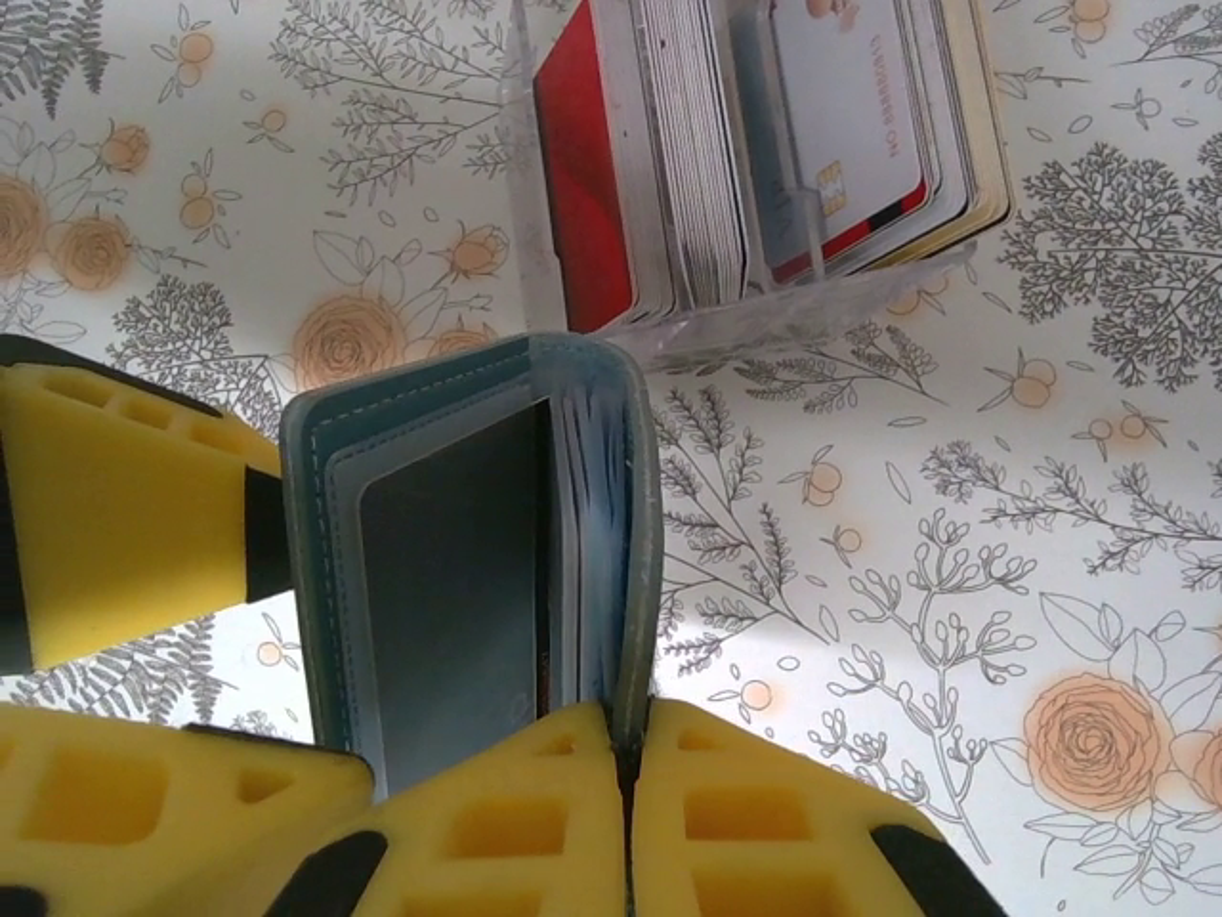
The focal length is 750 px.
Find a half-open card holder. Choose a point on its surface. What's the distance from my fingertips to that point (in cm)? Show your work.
Where the fingertips would meet: at (626, 742), depth: about 9.3 cm
Half-open card holder: at (472, 497), depth: about 12.4 cm
Ahead = object depth - fingertip depth = 12.4 - 9.3 = 3.1 cm
Right of the fingertips: about -2.5 cm
Down from the fingertips: about -2.9 cm
Straight-line distance = sqrt(ahead^2 + right^2 + down^2) = sqrt(3.1^2 + (-2.5)^2 + (-2.9)^2) = 4.9 cm
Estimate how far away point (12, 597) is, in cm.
13.0
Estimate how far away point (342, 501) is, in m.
0.102
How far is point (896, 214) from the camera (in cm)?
16.1
